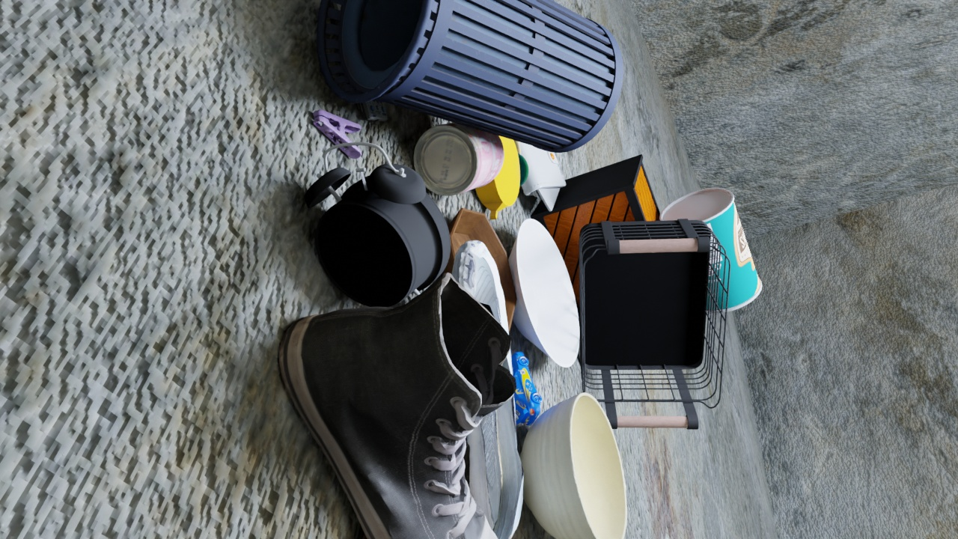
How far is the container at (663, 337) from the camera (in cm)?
83.6
